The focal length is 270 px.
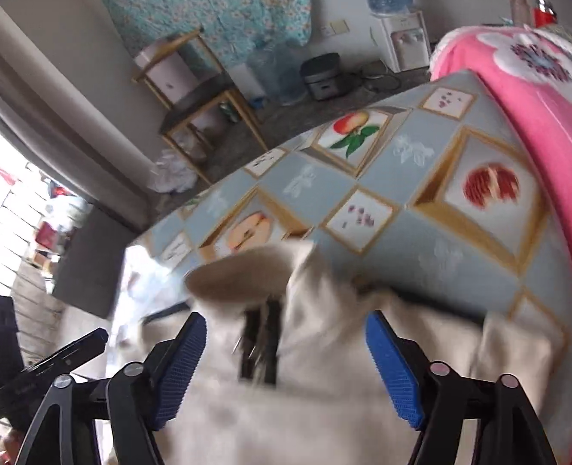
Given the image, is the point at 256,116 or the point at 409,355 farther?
the point at 256,116

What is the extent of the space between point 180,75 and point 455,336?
1.717 meters

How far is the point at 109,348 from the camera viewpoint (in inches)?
14.38

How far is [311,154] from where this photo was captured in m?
0.362

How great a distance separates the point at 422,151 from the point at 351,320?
0.650ft

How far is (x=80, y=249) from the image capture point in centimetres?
107.7

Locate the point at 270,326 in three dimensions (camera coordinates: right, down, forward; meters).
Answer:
(-0.015, 0.091, 0.244)

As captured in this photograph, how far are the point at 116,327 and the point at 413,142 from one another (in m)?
0.543

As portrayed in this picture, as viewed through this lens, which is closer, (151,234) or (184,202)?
(151,234)

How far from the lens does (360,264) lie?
0.795 ft

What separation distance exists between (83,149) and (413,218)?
168.6cm

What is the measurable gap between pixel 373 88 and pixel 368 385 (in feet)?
4.715

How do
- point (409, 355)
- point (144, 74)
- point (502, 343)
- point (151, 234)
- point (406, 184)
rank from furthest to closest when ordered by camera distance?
1. point (144, 74)
2. point (151, 234)
3. point (406, 184)
4. point (502, 343)
5. point (409, 355)

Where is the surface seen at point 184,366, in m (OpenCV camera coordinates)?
(-0.038, 0.049, 0.084)

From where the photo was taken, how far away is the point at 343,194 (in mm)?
295

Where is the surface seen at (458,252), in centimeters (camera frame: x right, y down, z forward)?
(14.8, 1.4, 19.0)

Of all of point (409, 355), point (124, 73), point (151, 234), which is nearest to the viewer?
point (409, 355)

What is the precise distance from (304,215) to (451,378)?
25.9 centimetres

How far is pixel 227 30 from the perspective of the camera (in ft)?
3.980

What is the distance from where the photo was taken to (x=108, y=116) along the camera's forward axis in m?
1.106

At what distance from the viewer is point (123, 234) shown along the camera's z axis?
1.281m

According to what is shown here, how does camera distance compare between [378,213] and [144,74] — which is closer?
[378,213]

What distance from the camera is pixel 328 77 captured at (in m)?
1.161
